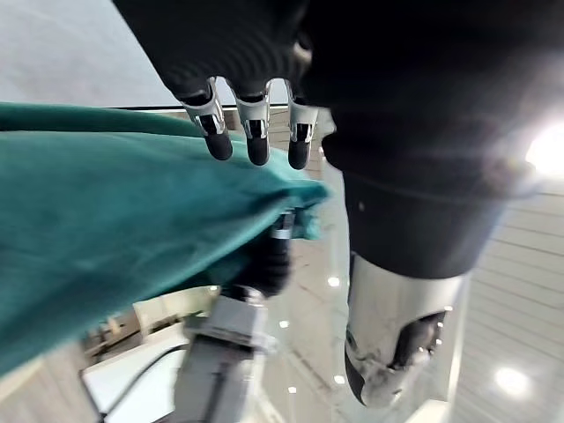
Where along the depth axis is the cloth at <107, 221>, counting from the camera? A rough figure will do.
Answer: 11cm.
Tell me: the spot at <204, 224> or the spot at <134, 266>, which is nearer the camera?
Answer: The spot at <134, 266>.
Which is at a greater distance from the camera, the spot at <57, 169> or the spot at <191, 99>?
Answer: The spot at <57, 169>.
